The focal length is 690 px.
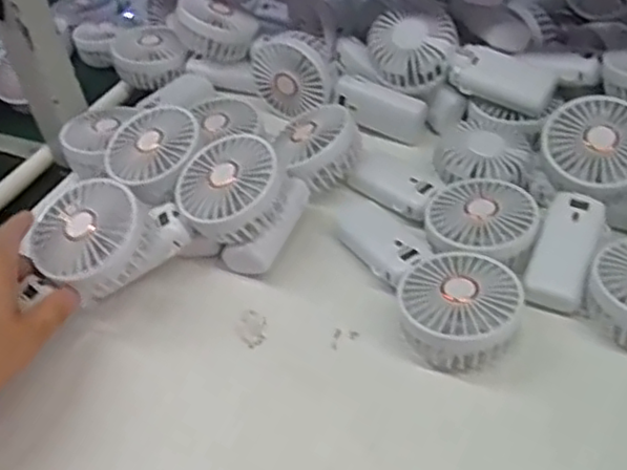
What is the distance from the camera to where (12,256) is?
468 millimetres

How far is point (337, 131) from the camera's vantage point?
611 millimetres

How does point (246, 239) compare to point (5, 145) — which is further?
point (5, 145)

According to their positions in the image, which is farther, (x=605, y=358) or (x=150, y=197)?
(x=150, y=197)

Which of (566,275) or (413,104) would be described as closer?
(566,275)

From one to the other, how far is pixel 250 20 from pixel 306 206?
0.291 metres

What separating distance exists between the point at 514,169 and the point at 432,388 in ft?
0.719

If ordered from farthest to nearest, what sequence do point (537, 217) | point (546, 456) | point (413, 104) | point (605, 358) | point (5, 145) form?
point (5, 145), point (413, 104), point (537, 217), point (605, 358), point (546, 456)

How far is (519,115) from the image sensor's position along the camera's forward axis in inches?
25.54

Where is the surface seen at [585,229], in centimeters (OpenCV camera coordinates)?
(20.9, -0.4, 52.7)

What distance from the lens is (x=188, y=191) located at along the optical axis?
1.843 feet

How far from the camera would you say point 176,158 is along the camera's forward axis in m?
0.594

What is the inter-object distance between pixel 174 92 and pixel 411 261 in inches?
15.10

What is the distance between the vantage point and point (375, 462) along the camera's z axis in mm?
444

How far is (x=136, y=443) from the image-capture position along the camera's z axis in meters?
0.471

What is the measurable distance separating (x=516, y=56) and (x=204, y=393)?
0.438 m

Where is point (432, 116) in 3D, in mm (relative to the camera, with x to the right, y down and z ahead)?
(120, -119, 696)

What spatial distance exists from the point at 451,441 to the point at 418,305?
94mm

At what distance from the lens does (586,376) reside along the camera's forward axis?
47.6 centimetres

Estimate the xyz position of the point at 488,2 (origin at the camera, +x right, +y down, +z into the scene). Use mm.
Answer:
(174, -230, 685)

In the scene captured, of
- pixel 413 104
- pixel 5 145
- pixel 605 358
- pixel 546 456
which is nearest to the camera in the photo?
pixel 546 456

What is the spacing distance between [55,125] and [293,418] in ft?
1.327

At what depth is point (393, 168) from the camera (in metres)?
0.619
